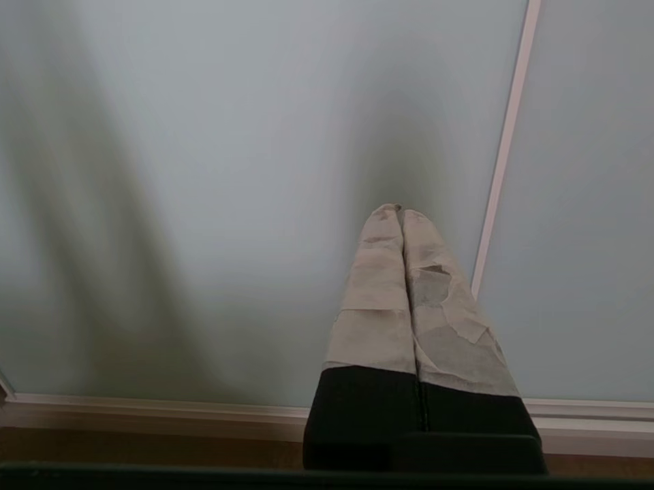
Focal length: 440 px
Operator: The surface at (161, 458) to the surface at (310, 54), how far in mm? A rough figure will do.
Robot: About 744 mm.
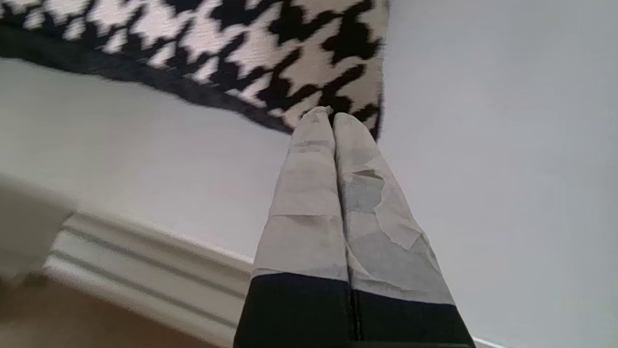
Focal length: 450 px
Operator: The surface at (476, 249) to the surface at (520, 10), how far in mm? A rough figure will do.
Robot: About 106 mm.
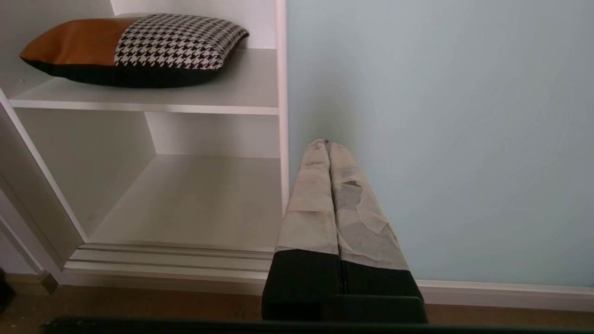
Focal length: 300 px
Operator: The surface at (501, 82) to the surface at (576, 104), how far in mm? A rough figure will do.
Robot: About 140 mm.
